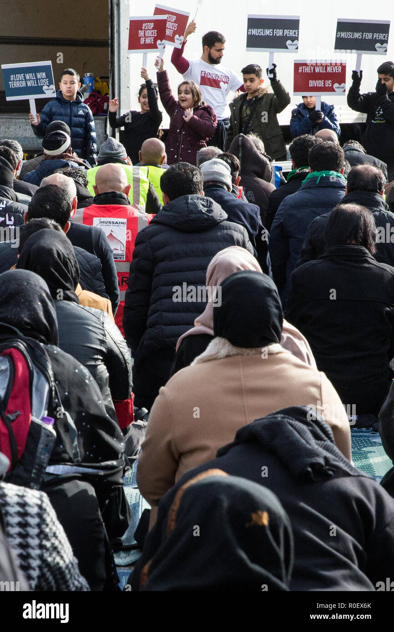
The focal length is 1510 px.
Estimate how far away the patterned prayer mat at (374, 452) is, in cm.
857.8
